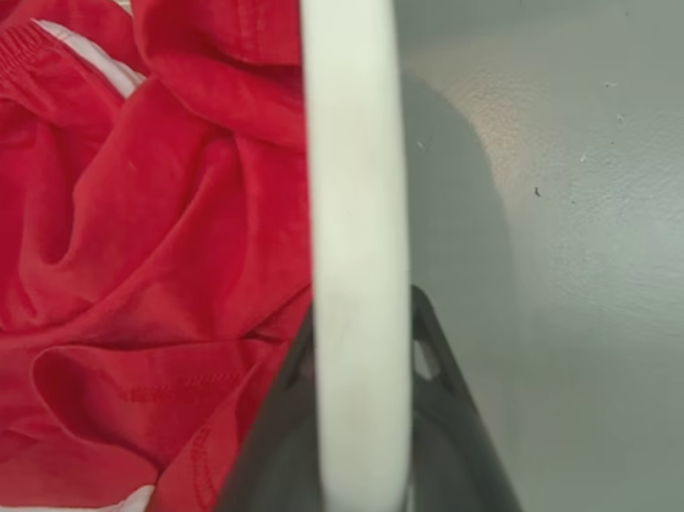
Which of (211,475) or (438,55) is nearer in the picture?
(211,475)

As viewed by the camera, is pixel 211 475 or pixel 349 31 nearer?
pixel 349 31

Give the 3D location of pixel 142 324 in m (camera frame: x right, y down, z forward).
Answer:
(-0.057, 0.020, 0.178)

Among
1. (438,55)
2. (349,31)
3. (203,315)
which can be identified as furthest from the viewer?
(438,55)

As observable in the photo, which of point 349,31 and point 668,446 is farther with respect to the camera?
point 668,446

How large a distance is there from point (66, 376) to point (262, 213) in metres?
0.077

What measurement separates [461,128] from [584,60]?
0.046m

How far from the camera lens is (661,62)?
193 millimetres

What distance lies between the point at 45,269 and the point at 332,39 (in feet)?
0.426

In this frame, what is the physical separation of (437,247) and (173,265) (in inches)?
3.60

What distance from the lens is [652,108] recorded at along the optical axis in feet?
0.637

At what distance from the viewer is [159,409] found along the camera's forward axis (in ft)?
0.590

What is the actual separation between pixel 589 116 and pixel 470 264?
64 mm

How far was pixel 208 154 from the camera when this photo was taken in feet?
0.622

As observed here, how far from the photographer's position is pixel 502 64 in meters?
0.208

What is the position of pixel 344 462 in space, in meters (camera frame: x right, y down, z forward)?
(0.000, 0.024, 0.070)

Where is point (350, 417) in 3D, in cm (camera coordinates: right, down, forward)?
(0.1, 1.9, 7.0)

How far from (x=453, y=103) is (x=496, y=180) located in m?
0.031

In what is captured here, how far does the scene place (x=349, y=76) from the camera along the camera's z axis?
70mm

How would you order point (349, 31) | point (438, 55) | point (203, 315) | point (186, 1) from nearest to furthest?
point (349, 31) < point (186, 1) < point (203, 315) < point (438, 55)

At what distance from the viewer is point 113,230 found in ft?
0.575

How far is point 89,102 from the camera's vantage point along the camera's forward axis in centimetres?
19.0

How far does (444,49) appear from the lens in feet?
0.704
